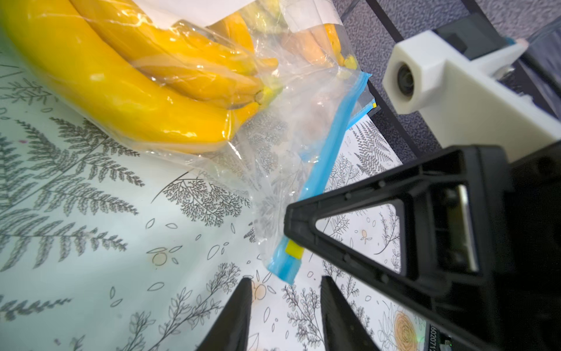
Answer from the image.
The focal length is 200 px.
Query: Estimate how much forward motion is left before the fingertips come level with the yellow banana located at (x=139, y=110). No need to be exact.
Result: Still 0.04 meters.
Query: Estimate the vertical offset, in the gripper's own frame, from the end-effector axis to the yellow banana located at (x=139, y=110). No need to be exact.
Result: Estimate: 0.07 meters up.
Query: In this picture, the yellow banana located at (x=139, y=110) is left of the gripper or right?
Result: The yellow banana located at (x=139, y=110)? left.
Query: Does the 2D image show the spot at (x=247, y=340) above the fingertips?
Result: No.
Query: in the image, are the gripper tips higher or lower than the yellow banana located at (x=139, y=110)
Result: The gripper tips are lower in the image.
